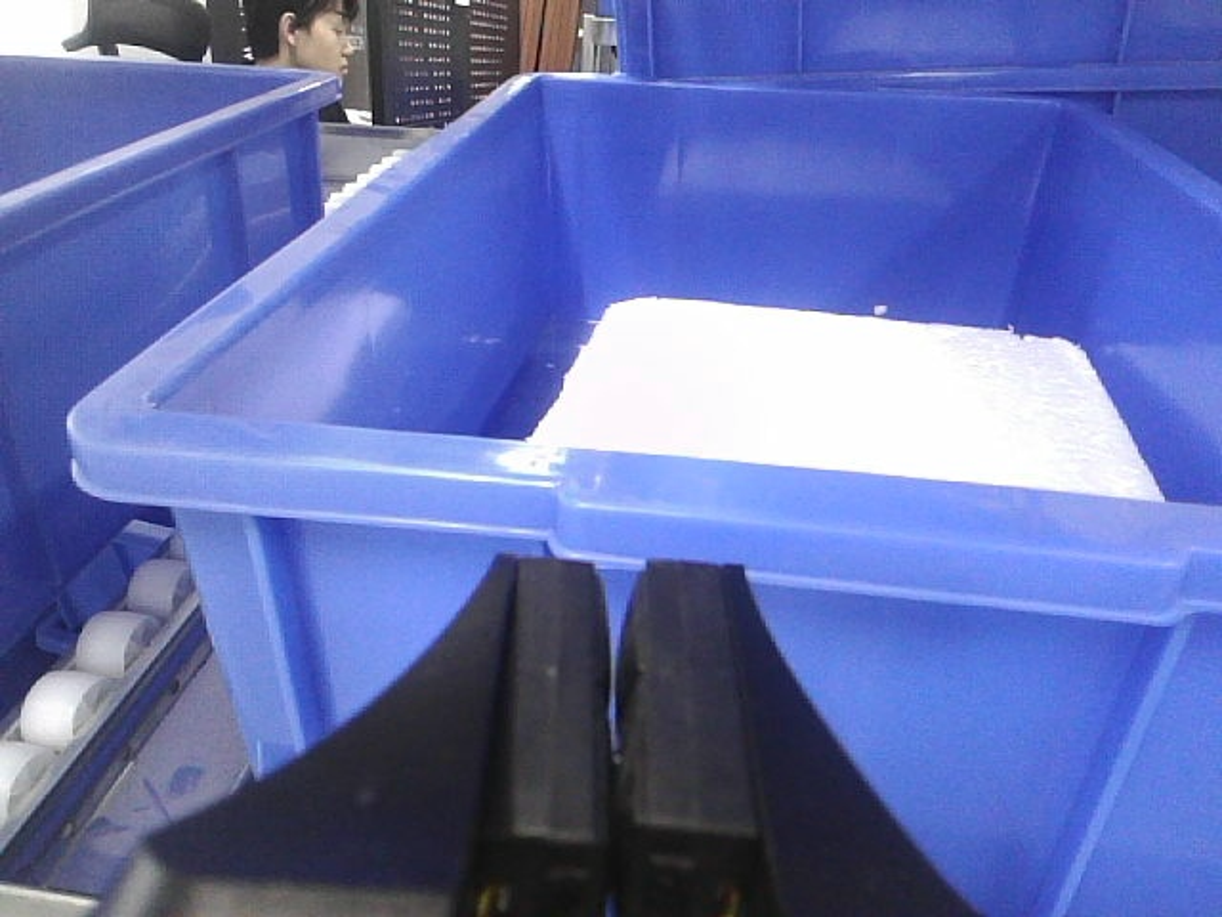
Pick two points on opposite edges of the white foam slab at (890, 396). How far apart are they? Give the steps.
True span ≈ 24.3 cm
Endpoints: (572, 368), (1122, 418)
Apparent span = √((1122 − 572)² + (418 − 368)²) = 552 px
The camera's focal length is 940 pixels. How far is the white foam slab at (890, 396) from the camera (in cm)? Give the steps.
Depth = focal length × true span ÷ apparent span = 940 × 24.3 ÷ 552 = 41.4 cm
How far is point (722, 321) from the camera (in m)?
0.506
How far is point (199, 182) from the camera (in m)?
0.480
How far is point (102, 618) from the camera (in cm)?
39.3
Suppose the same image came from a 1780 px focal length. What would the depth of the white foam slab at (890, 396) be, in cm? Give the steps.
Depth = focal length × true span ÷ apparent span = 1780 × 24.3 ÷ 552 = 78.4 cm
